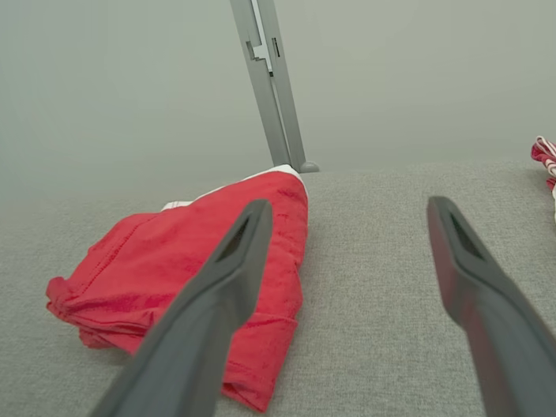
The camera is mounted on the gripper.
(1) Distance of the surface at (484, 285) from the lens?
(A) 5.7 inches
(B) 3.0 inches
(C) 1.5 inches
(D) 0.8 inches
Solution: B
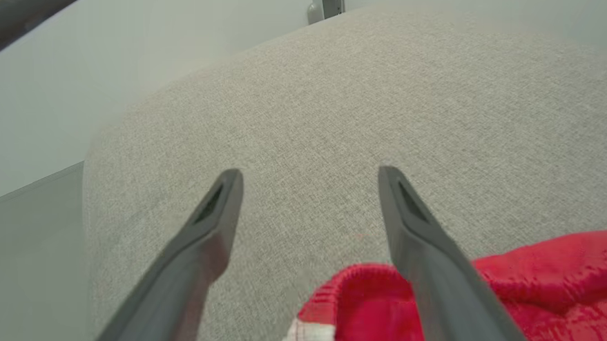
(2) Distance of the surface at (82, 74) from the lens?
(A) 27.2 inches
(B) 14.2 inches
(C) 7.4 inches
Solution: A
